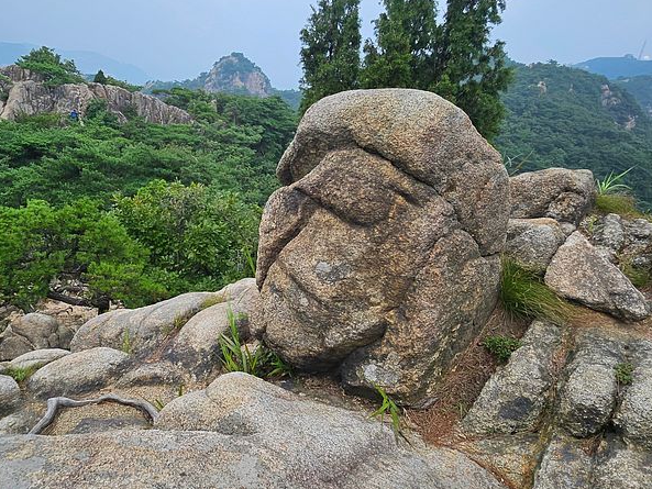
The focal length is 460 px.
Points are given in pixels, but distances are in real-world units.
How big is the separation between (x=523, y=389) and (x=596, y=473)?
1218 millimetres

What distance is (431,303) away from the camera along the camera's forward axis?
5.79m

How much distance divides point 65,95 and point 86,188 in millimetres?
28289

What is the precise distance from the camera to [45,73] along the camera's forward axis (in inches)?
1851

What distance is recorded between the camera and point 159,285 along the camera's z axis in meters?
10.9

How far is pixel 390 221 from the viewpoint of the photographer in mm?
5752

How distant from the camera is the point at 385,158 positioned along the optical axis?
18.9 ft

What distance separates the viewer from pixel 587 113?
262ft

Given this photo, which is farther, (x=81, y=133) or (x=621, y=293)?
(x=81, y=133)

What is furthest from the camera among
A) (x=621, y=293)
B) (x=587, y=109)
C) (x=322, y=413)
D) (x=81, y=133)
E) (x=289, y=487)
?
(x=587, y=109)

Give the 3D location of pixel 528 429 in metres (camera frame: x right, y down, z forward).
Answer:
(2.16, 2.01, 5.35)

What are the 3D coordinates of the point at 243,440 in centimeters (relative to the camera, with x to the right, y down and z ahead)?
(-77, 177, 412)

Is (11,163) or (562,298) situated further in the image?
(11,163)

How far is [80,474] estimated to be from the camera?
334cm

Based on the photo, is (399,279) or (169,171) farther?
(169,171)

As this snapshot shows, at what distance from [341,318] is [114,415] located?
3054 mm

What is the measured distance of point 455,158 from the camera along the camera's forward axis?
5850mm

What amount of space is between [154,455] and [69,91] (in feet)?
174

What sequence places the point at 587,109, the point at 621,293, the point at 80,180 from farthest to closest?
the point at 587,109 > the point at 80,180 > the point at 621,293

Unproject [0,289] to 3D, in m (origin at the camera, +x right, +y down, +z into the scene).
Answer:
(-7.35, 1.01, 9.51)

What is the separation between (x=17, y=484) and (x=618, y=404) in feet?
18.1

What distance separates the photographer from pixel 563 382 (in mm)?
5531

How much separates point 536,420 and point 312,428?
8.36 ft
